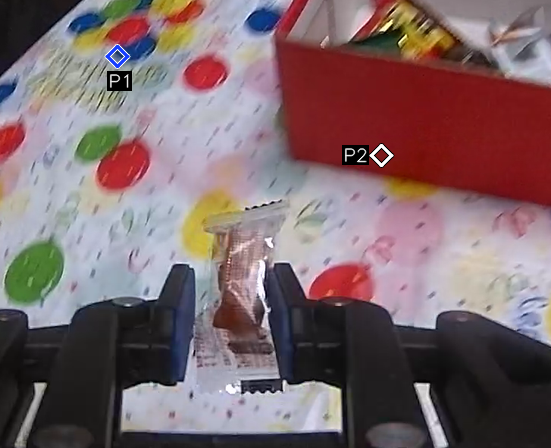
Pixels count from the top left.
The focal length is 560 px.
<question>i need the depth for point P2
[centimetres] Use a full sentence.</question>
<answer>The camera is separated from point P2 by 35.3 cm.</answer>
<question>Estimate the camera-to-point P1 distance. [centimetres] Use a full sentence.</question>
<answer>In this image, the depth of point P1 is roughly 49.0 cm.</answer>
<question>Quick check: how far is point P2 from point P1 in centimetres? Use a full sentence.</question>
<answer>The straight-line distance between point P2 and point P1 is 27.6 cm.</answer>
